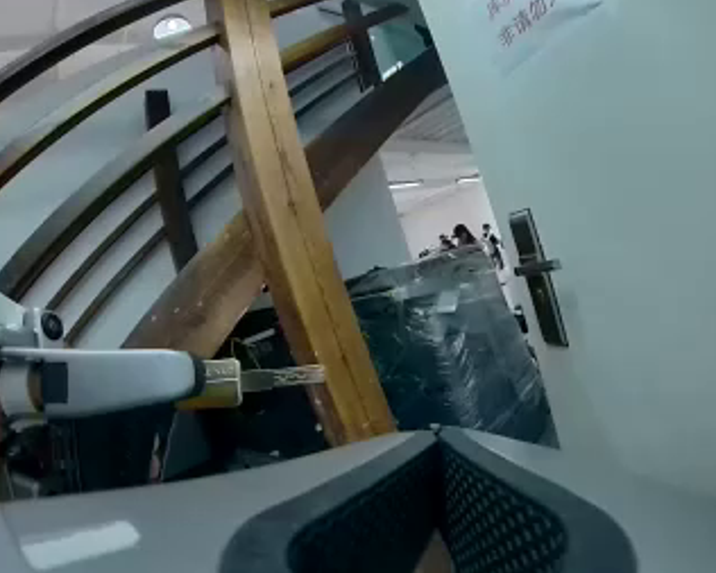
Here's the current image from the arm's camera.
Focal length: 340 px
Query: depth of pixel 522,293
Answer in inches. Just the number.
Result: 31
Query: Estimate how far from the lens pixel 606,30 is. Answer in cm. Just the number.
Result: 37
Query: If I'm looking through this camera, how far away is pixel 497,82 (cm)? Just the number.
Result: 64
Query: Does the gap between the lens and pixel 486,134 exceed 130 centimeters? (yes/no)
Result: No.
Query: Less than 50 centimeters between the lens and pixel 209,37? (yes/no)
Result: No.
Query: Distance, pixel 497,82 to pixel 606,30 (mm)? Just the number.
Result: 285
